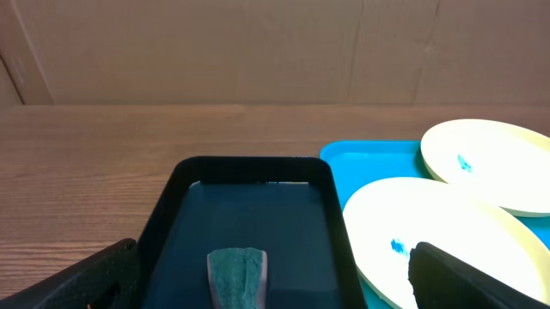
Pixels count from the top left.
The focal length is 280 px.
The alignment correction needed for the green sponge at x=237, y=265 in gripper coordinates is 1.3 inches left and 4.6 inches down.
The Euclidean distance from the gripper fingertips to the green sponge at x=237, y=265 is 6.2 inches.
